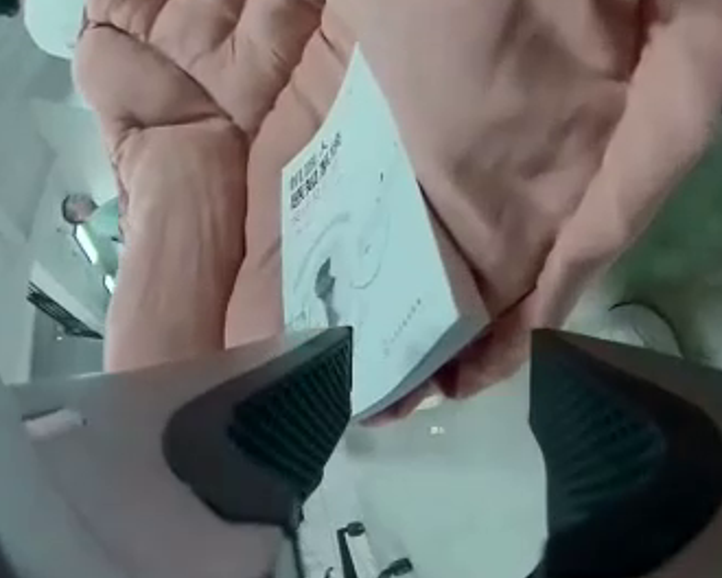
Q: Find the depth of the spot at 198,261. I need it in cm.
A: Approximately 36.1 cm.
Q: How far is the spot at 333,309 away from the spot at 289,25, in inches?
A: 13.3 in
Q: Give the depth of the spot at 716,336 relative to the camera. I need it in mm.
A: I'd estimate 289 mm.
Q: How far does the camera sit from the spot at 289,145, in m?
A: It's 0.338 m away.
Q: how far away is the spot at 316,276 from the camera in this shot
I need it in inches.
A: 9.6 in.
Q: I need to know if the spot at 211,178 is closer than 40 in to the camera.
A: Yes
